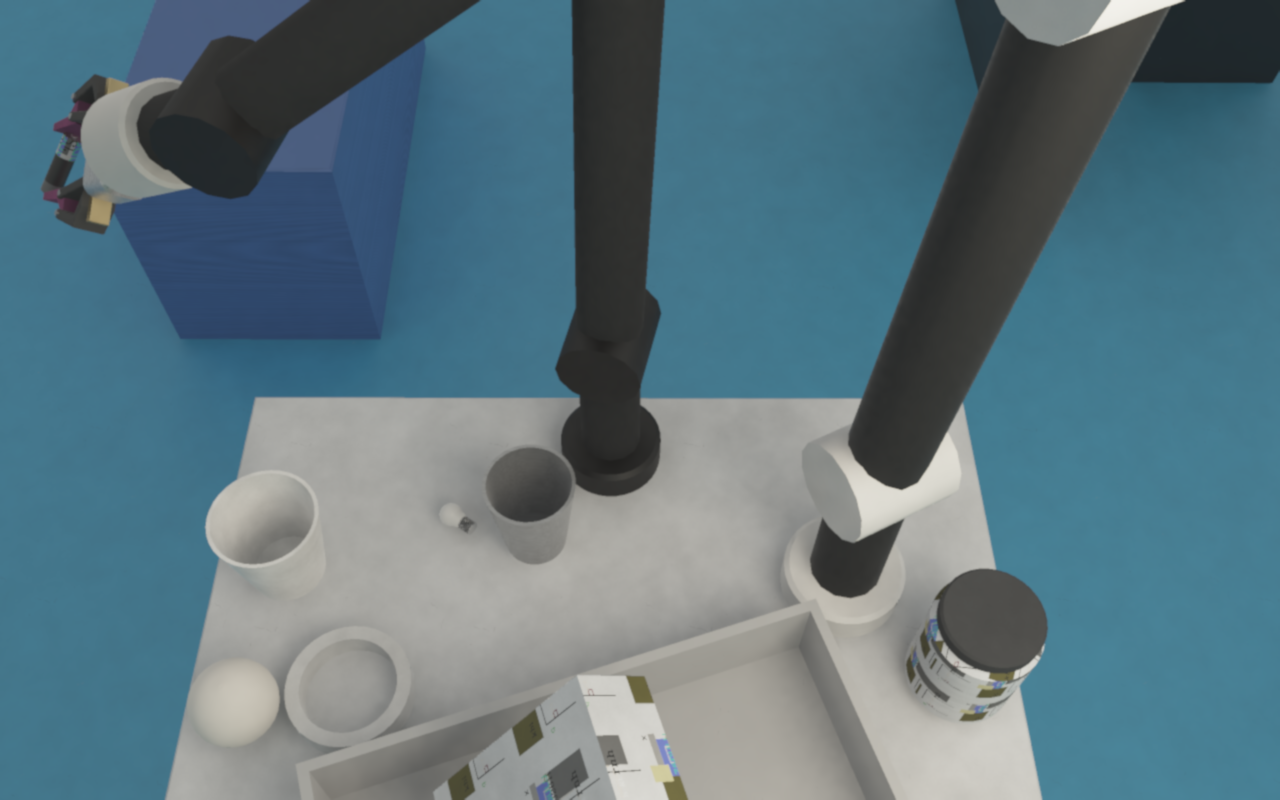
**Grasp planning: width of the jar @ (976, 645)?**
0.080 meters.

